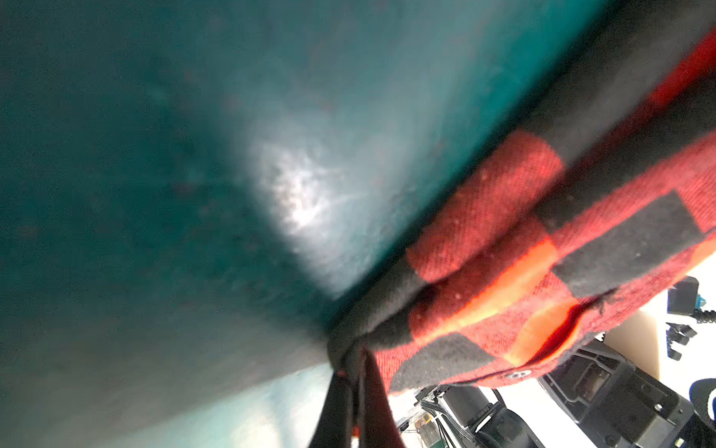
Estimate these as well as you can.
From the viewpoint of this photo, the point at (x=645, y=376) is twenty-three centimetres away.
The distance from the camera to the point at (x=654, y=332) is twenty-three centimetres.
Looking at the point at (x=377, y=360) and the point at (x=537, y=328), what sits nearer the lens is the point at (x=377, y=360).
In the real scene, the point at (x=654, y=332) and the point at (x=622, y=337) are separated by two centimetres, point to point.
